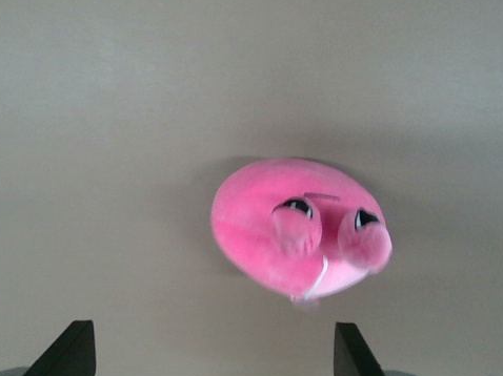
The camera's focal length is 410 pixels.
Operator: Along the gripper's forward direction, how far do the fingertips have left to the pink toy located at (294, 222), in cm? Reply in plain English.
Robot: The along-axis distance from the fingertips to the pink toy located at (294, 222) works out to 17.4 cm.
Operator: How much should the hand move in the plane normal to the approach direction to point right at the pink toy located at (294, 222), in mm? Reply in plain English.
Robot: To center the pink toy located at (294, 222) on the tool axis, the gripper moves 54 mm to the right and 23 mm up.
